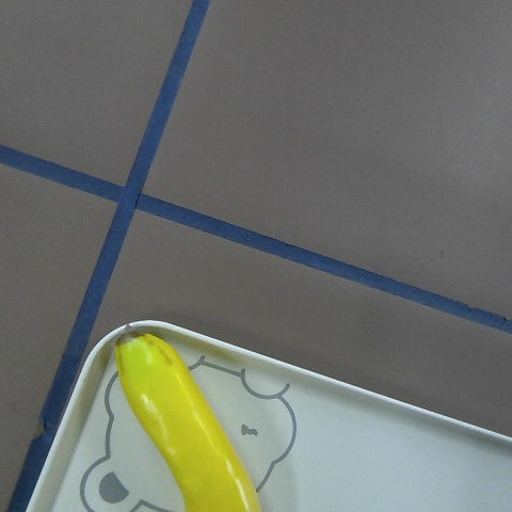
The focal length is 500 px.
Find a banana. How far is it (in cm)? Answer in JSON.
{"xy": [166, 400], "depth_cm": 25.4}
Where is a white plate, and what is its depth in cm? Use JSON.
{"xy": [325, 445], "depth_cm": 30.6}
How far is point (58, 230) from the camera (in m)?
0.28
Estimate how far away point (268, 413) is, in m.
0.30
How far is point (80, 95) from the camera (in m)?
0.29
